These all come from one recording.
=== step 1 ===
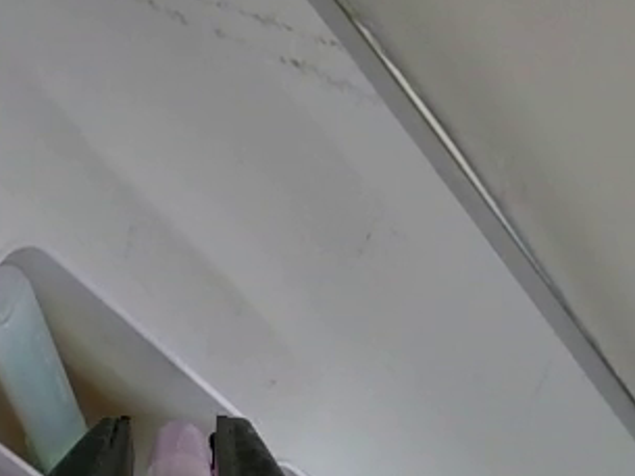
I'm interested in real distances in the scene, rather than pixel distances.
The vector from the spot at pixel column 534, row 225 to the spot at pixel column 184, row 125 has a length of 0.22 m.
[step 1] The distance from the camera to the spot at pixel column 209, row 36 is 0.41 m.
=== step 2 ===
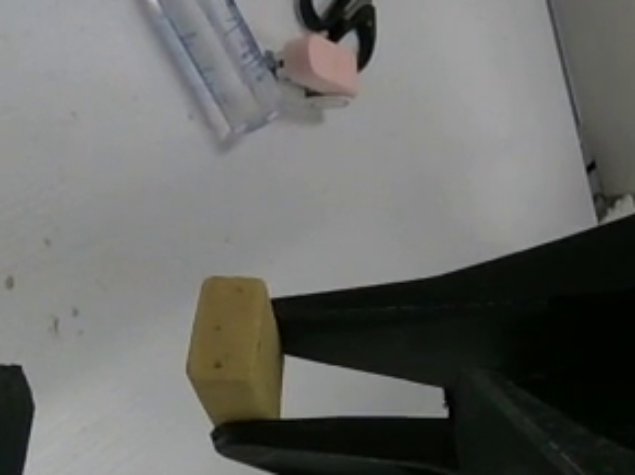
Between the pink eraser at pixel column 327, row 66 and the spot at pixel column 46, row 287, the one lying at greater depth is the pink eraser at pixel column 327, row 66.
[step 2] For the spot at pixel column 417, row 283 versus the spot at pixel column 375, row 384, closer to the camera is the spot at pixel column 417, row 283.
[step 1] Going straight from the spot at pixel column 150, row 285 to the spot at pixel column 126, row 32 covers 0.12 m.
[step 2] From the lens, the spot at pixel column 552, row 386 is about 0.20 m away.
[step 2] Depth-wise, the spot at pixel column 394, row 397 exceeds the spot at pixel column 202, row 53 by 0.12 m.
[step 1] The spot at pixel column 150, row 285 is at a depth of 0.37 m.
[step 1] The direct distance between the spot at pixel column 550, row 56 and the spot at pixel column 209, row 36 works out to 0.16 m.
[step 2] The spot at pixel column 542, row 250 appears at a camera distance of 0.17 m.
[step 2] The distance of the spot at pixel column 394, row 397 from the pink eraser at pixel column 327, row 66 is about 0.21 m.
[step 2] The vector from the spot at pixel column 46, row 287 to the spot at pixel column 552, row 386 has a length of 0.22 m.
